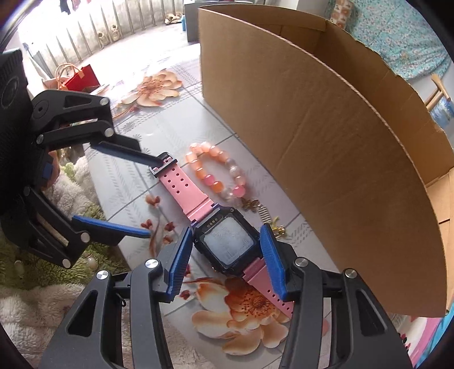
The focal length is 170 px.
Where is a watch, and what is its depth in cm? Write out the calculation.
Pixel: (224, 237)
Endpoints: (204, 255), (244, 217)
Apparent size = sqrt((244 - 204)^2 + (255 - 217)^2) = 55 px
True size ≈ 3.9 cm
Distance = focal length * true size / apparent size = 170 * 3.9 / 55 = 12.1 cm
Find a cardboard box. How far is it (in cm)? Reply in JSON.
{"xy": [352, 144], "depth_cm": 6.1}
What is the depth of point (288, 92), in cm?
7.8
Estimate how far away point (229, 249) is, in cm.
11.5
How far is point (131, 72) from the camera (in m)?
0.207
